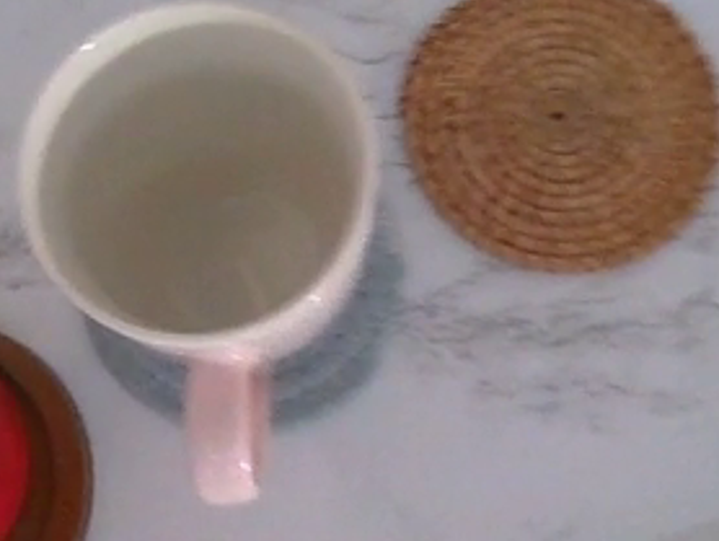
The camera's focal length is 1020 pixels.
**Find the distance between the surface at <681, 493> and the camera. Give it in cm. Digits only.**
31.5

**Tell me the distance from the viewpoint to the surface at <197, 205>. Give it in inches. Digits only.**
12.9

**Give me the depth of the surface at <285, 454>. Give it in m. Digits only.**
0.320

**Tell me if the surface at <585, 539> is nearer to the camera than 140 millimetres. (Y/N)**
N

